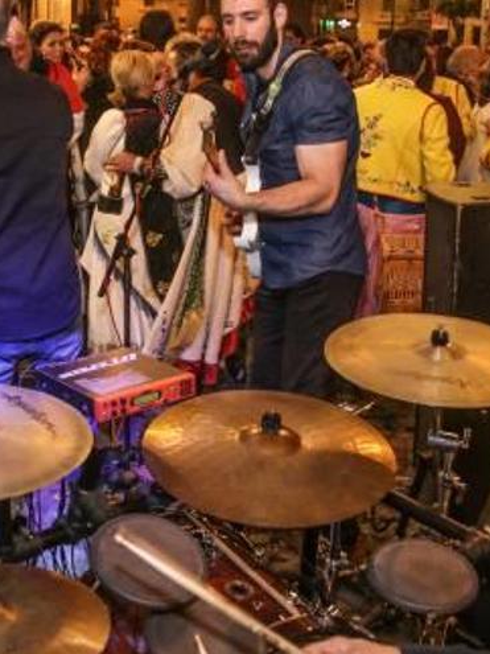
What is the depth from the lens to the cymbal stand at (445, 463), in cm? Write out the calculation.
Opposite edges: (459, 425), (447, 515)
True size across the view ≈ 29.8 cm
Size in the image = √((459 − 447)² + (515 − 425)²) = 91 px
Focal length ≈ 940 px
Depth = focal length × true size ÷ size in the image = 940 × 29.8 ÷ 91 = 307.8 cm
